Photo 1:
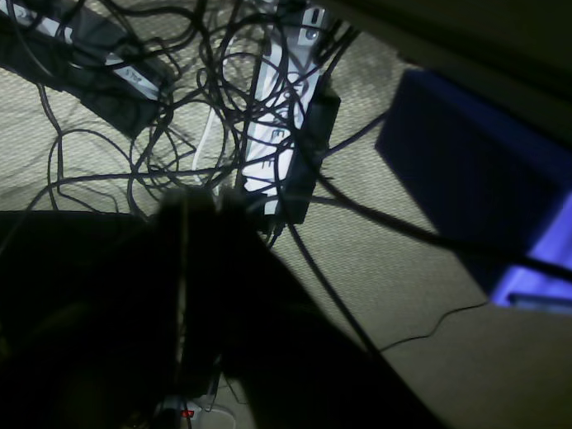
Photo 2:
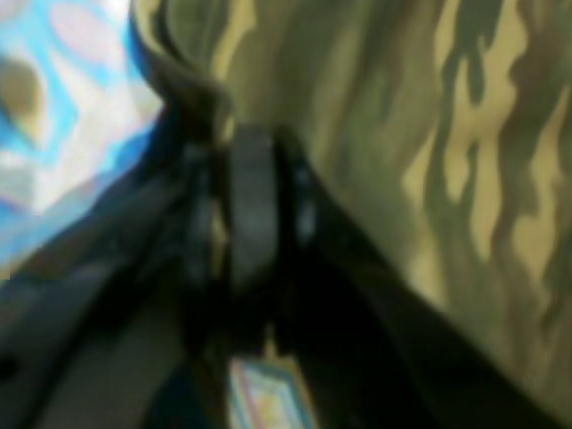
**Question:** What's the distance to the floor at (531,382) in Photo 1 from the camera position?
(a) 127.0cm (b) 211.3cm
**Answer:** (a)

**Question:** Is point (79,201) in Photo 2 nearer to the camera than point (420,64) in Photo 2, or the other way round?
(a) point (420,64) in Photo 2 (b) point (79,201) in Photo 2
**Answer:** (b)

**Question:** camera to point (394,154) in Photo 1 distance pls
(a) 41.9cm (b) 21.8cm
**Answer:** (b)

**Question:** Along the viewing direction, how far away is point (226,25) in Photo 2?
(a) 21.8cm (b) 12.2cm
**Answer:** (b)

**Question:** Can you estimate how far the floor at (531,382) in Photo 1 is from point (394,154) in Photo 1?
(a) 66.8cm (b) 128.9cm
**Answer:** (b)

